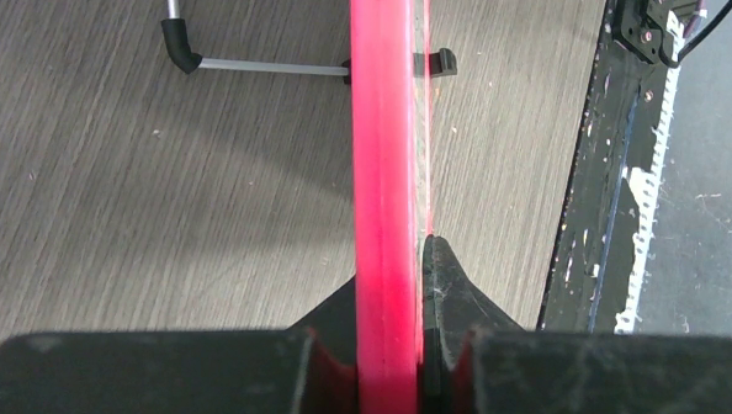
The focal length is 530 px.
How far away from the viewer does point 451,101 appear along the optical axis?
361 mm

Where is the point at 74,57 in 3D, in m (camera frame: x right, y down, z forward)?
(-0.130, -0.067, 0.247)

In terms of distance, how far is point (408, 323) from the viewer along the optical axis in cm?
6.5

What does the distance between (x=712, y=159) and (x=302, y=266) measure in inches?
19.40

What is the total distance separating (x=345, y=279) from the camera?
0.324 metres

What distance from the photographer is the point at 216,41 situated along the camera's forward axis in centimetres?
27.8

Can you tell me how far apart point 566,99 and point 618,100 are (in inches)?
2.81

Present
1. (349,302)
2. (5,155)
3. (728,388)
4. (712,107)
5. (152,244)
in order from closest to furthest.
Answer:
1. (728,388)
2. (349,302)
3. (5,155)
4. (152,244)
5. (712,107)

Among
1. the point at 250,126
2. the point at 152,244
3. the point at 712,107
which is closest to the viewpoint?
the point at 152,244

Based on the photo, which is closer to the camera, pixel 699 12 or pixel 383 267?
pixel 383 267

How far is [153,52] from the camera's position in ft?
0.865

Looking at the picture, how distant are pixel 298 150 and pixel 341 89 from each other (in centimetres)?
4.6

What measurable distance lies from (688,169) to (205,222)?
1.598 ft

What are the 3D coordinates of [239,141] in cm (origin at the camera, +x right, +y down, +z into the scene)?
(-6.6, -3.5, 28.7)

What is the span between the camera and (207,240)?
0.922 feet

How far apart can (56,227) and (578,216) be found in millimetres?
366

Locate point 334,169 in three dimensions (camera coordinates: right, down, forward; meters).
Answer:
(-0.018, -0.022, 0.316)

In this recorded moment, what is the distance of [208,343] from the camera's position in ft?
0.118

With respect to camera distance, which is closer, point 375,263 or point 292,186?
point 375,263

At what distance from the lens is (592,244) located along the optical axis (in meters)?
0.444

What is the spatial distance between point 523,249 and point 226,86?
0.811 ft

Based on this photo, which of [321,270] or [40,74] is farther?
[321,270]

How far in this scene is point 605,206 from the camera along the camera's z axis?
45.4 centimetres
